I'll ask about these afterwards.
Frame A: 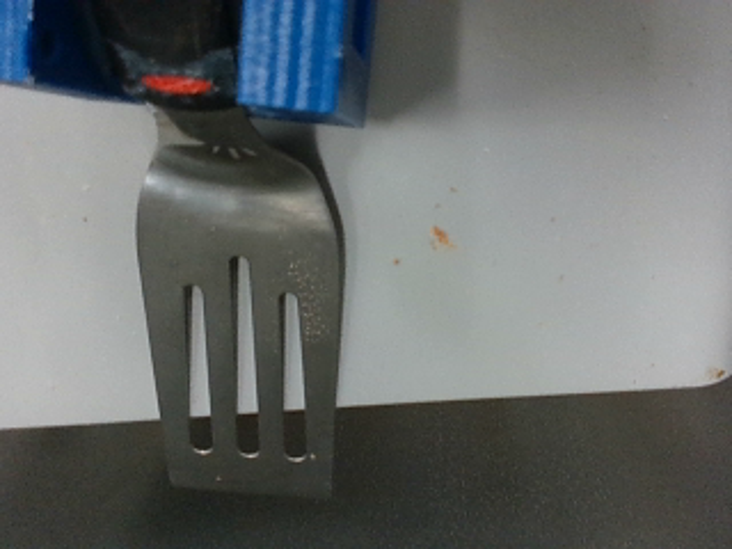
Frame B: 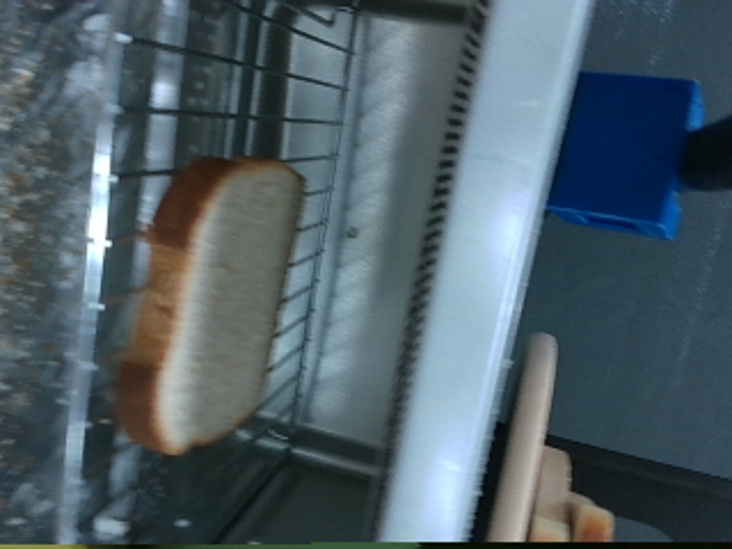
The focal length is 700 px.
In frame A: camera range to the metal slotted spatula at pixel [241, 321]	15.5 cm.
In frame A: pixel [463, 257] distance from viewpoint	14.4 cm.
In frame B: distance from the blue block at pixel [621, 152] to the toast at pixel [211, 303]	14.8 cm.
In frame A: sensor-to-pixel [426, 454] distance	36.0 cm.
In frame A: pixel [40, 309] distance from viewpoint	15.9 cm.
